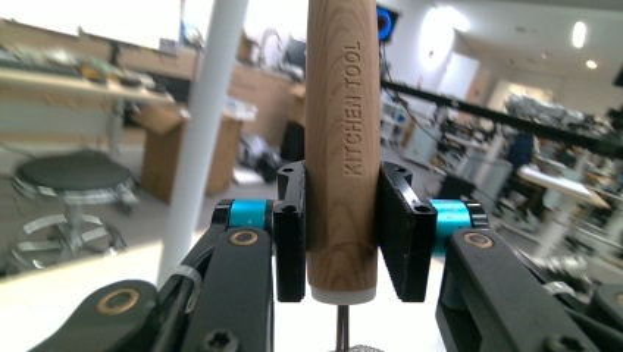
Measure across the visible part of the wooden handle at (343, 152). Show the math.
Physical span ≈ 2.0 cm
Endpoints: (306, 152), (378, 152)
Span in pixels = 378 - 306 = 72 px
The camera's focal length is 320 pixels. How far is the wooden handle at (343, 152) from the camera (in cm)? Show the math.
Depth = focal length × physical span / span in pixels = 320 × 2.0 / 72 = 8.9 cm
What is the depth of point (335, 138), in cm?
8.5
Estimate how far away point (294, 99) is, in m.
3.341
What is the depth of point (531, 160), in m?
3.043
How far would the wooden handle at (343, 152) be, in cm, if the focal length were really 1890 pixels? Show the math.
Depth = focal length × physical span / span in pixels = 1890 × 2.0 / 72 = 52.5 cm
